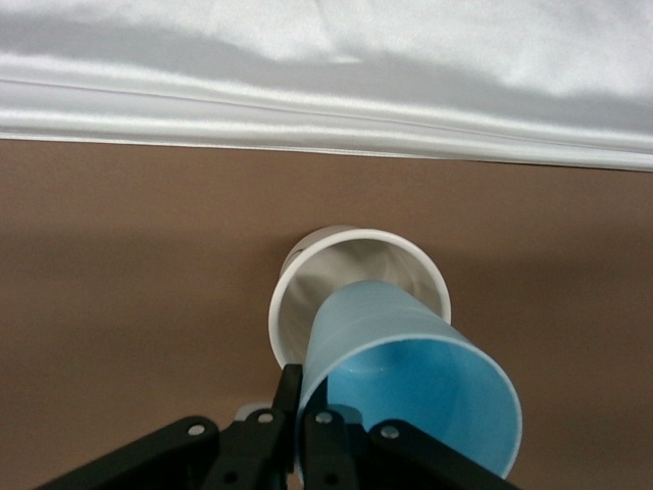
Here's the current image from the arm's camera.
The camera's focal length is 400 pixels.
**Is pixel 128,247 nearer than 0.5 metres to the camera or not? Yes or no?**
Yes

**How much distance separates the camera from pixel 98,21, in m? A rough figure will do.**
0.24 metres

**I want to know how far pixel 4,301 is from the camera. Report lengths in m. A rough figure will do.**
0.26 metres

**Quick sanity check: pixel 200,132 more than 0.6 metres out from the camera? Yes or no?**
No

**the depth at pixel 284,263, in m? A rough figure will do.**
0.27 metres

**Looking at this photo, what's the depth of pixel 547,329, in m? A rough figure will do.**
0.31 metres

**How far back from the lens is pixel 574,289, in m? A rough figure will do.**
0.30 metres

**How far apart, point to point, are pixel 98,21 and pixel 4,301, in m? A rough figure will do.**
0.19 metres

